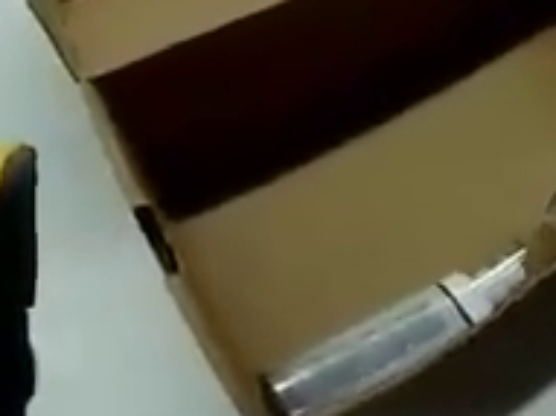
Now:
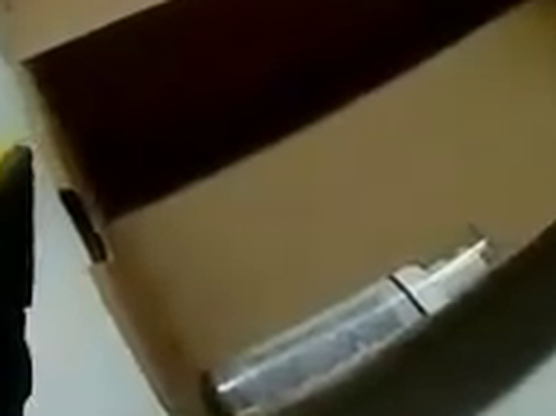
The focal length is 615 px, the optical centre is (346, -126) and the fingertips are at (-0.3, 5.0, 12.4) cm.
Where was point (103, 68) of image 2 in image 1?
[163, 82]
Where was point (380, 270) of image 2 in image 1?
[428, 277]
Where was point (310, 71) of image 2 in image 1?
[360, 84]
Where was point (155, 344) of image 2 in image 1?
[226, 350]
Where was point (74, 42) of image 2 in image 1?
[140, 61]
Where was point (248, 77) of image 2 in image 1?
[303, 91]
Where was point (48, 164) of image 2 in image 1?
[118, 179]
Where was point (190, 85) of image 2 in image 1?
[248, 100]
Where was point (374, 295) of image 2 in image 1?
[422, 301]
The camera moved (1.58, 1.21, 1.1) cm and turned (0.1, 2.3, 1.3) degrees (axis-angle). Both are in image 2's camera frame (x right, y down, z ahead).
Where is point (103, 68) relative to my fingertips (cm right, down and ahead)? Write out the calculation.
Match in image 1: (163, 82)
Lens distortion: too large to triangulate
Estimated depth ≈ 22.4 cm
Right of the camera ≈ -9.7 cm
Down from the camera ≈ 7.8 cm
Offset = (right, down, depth) - fingertips = (-9.7, 7.8, 22.4) - (-0.3, 5.0, 12.4) = (-9.4, 2.8, 10.0) cm
Is that point where the fingertips would close? no
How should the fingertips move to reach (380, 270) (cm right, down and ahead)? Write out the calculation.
Match in image 1: (428, 277)
Lens distortion: too large to triangulate
Estimated depth ≈ 21.8 cm
Right of the camera ≈ 1.4 cm
Down from the camera ≈ 16.5 cm
Offset = (right, down, depth) - fingertips = (1.4, 16.5, 21.8) - (-0.3, 5.0, 12.4) = (1.7, 11.5, 9.4) cm
Is that point where the fingertips would close? no
